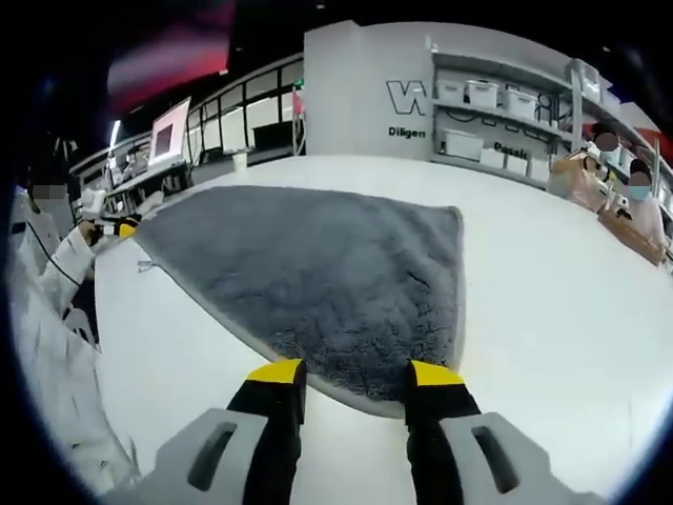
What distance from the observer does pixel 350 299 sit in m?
0.17

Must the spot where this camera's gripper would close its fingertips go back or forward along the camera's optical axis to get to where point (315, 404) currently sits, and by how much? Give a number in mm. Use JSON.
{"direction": "back", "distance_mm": 27}

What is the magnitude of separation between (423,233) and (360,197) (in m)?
0.17

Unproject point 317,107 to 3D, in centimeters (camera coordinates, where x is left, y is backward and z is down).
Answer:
(43.0, -250.8, -213.7)

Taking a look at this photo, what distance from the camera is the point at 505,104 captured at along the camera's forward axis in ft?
4.10

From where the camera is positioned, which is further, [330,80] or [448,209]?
[330,80]

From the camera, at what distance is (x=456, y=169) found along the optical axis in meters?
0.82

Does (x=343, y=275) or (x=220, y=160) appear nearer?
(x=343, y=275)

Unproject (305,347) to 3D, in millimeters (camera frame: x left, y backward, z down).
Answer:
(27, -130, 53)

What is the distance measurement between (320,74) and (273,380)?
3.37 metres

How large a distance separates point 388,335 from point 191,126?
7.62 m

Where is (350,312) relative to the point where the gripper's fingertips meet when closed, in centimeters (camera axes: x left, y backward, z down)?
(1.0, -2.8, -2.0)

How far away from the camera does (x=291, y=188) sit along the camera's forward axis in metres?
0.48

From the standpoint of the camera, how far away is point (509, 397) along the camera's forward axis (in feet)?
0.29

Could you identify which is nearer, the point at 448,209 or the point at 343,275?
the point at 343,275

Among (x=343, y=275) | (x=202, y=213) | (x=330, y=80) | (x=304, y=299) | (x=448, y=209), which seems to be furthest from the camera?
(x=330, y=80)

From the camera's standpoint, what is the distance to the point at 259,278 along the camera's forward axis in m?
0.19

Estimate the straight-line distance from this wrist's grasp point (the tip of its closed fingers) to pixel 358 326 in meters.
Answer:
0.02

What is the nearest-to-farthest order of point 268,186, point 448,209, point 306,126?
1. point 448,209
2. point 268,186
3. point 306,126

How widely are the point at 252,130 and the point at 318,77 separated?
1957 millimetres

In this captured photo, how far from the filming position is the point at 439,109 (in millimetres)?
1972

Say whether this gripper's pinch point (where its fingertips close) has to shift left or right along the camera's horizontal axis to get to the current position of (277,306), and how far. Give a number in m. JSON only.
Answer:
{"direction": "left", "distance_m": 0.066}

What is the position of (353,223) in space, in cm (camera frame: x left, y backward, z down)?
(-0.7, -28.9, -5.2)

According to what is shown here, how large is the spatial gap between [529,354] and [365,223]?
241 millimetres

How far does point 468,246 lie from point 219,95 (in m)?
6.19

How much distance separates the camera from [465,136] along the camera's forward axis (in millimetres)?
1717

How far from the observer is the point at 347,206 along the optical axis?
0.35 meters
